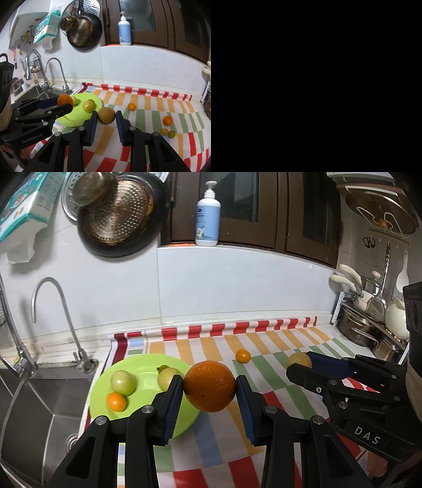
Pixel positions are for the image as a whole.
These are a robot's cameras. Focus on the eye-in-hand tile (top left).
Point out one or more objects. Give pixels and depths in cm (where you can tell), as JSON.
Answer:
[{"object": "small tangerine", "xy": [131, 106], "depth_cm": 31.3}, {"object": "small green fruit", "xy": [171, 134]}, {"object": "small yellow fruit", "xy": [164, 131], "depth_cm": 19.2}, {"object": "brownish-yellow round fruit", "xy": [106, 115], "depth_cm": 10.9}, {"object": "plate", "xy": [71, 119], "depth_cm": 29.2}]

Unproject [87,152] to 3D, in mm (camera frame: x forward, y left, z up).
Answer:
(185, 56, -178)

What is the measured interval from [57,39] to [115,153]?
703 mm

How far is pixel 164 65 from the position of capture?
0.307 metres

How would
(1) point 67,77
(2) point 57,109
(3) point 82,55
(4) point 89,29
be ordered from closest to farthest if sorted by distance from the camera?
(2) point 57,109
(4) point 89,29
(3) point 82,55
(1) point 67,77

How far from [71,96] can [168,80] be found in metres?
0.495

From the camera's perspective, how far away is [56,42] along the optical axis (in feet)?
1.406

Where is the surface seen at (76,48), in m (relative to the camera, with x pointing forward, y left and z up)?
(0.393, 0.168, 0.240)

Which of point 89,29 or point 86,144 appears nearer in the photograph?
point 86,144

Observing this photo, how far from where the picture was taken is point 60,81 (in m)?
0.594

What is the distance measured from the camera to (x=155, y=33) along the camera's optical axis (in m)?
0.290

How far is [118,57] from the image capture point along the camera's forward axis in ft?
1.225

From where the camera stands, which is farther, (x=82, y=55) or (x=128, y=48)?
(x=82, y=55)

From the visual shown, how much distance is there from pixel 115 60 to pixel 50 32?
0.449m

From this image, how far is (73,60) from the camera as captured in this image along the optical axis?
46.5 cm

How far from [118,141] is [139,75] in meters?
0.316

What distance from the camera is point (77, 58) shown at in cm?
44.8

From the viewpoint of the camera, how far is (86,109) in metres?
0.302
